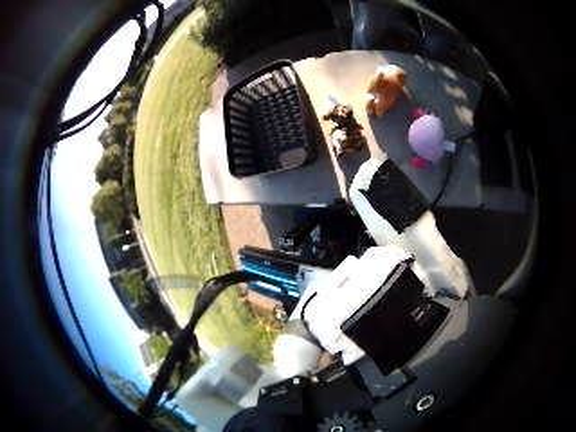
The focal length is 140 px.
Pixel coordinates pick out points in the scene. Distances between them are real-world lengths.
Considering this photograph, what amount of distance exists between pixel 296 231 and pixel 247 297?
1.955 meters

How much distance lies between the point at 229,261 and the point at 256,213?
95.8 cm

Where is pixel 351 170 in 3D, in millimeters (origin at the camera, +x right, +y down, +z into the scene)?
(212, -138, 409)

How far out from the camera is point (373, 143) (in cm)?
35.3

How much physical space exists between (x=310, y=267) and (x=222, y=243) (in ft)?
5.592

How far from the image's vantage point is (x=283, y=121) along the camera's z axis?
0.457 meters

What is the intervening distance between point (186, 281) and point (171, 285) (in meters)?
0.225

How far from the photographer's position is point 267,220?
129.5cm

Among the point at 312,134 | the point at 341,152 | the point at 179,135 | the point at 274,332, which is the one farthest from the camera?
the point at 179,135

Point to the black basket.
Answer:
[269, 119]

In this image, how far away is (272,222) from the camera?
1273 millimetres

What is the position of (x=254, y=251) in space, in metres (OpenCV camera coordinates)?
(-0.109, 0.132, 0.450)

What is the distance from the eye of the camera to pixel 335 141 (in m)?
0.343

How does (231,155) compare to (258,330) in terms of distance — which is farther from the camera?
(258,330)

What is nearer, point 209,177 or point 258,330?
point 209,177

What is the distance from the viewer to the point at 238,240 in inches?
61.75

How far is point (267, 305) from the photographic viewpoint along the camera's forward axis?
5.436 feet

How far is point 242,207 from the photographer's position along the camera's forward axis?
141.5 centimetres
